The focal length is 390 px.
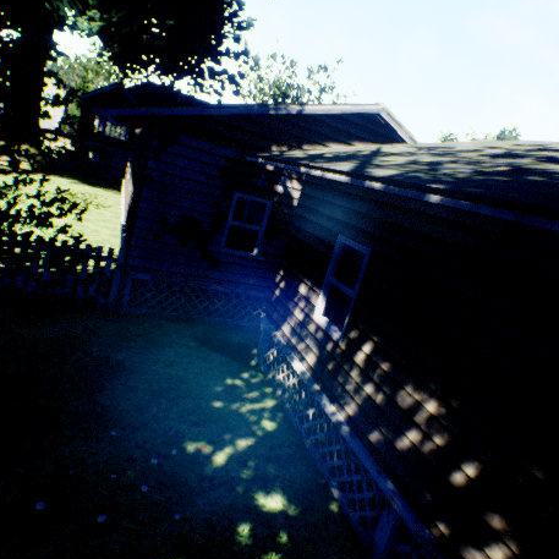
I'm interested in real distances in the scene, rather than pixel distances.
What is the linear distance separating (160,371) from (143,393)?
32.4 inches

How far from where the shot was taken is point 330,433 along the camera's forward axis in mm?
6272

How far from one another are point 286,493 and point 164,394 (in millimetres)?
2788

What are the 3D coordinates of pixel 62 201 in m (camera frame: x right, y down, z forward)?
(-2.22, -0.82, 4.16)

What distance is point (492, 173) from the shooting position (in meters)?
3.72

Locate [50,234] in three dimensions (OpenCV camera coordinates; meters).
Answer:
(-8.07, -1.64, 14.40)

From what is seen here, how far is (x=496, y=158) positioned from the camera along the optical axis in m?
5.21

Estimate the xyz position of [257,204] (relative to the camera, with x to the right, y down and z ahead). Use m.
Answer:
(-1.11, -3.95, 20.50)

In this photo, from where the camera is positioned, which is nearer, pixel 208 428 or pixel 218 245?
pixel 208 428

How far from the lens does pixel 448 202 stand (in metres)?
3.02

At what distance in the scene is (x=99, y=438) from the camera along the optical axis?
19.2ft

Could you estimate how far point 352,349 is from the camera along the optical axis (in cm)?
593

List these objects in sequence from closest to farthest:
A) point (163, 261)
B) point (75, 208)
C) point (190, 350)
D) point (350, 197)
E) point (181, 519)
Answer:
point (75, 208) < point (181, 519) < point (350, 197) < point (190, 350) < point (163, 261)

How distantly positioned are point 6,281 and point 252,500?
7.06m

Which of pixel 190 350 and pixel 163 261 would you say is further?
pixel 163 261

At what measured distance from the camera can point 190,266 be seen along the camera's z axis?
396 inches

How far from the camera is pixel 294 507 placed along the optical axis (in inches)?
218

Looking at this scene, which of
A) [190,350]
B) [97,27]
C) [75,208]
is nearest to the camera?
[75,208]

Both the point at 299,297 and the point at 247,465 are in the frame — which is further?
the point at 299,297

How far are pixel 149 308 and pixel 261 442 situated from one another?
5350 millimetres

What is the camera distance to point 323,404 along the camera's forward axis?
6239mm

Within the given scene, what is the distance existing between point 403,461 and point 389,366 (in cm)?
112

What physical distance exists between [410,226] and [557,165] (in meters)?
1.78
